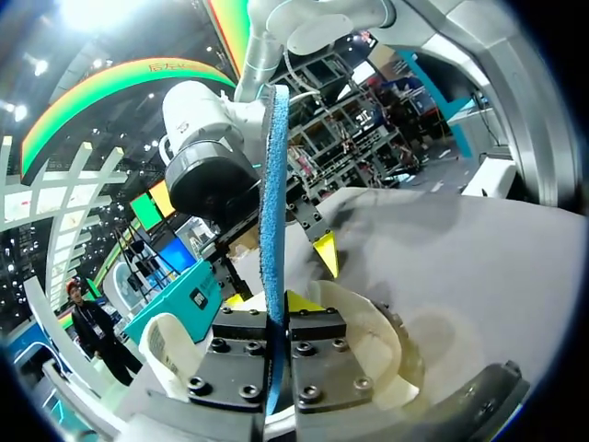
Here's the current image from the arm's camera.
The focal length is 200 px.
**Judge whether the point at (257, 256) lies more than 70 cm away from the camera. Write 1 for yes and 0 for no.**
1

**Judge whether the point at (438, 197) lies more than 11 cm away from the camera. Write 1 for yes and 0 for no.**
1

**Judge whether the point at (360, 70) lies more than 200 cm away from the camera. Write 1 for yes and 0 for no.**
1

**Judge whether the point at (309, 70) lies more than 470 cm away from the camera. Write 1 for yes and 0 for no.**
0

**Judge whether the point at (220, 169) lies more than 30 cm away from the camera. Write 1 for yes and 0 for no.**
0

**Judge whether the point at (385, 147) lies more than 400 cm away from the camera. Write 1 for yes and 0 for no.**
0

